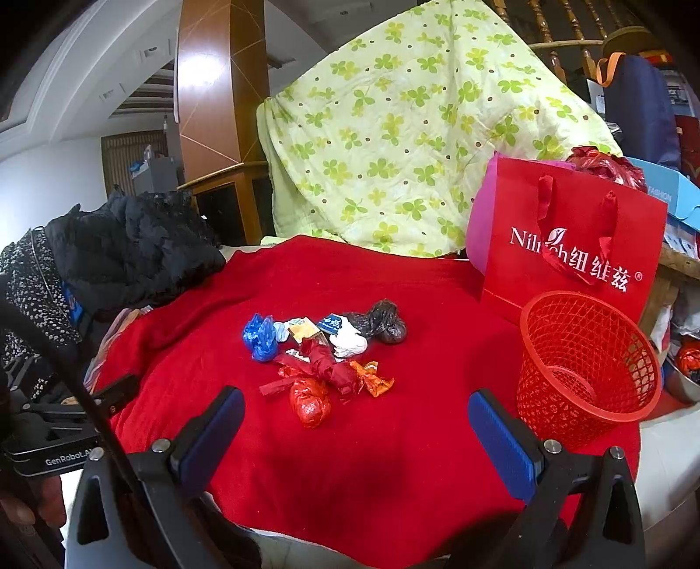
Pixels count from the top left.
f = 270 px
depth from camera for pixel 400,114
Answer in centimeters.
92.9 centimeters
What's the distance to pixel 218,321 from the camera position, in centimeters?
66.4 centimeters
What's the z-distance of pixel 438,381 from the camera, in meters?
0.402 meters
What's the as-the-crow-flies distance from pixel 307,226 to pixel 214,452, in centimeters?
124.2 centimeters
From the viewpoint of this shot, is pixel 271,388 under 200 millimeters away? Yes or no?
No
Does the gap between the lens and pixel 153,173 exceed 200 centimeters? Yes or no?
Yes
